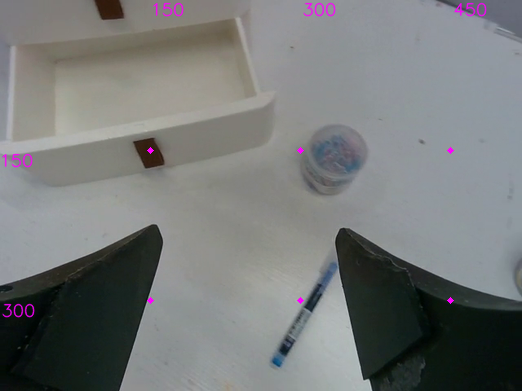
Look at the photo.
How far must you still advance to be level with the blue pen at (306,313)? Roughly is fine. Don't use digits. Thirty millimetres
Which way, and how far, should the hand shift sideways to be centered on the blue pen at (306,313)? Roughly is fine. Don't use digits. Right: fifty millimetres
